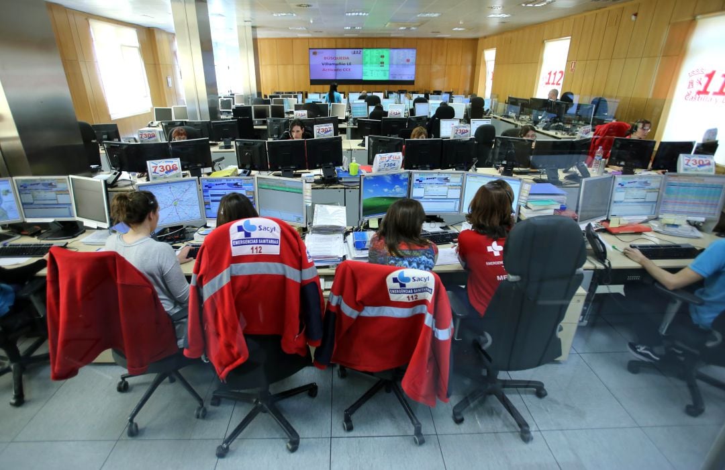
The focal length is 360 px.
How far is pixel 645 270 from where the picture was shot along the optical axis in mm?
2482

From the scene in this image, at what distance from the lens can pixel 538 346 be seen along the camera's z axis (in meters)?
1.93

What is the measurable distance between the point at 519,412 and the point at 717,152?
5.56 m

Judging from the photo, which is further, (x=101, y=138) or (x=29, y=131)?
(x=101, y=138)

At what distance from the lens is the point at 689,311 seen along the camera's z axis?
6.24ft

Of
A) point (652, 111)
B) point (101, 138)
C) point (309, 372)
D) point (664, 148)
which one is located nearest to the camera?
point (309, 372)

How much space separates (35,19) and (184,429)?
366 centimetres

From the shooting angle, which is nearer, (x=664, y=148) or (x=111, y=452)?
(x=111, y=452)

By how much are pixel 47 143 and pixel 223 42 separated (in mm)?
12832

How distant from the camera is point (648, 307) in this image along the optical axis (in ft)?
7.77

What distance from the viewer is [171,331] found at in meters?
1.97

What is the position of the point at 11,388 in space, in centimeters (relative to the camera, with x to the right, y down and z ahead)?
(-232, 102, 239)

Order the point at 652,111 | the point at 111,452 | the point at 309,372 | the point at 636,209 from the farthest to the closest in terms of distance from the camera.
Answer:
the point at 652,111
the point at 636,209
the point at 309,372
the point at 111,452

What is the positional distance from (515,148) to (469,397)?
3071 mm

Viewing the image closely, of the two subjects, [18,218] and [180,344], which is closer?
[180,344]

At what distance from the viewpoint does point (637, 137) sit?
5.24m

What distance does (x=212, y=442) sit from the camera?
6.70ft

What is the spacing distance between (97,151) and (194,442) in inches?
154

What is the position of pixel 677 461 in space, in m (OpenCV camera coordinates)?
(0.90, 0.65, 1.04)

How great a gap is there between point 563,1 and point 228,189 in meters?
7.45

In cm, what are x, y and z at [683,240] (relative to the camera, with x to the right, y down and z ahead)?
(252, 4, 284)

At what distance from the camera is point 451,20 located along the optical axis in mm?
9477

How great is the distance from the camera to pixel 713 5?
5.39 metres
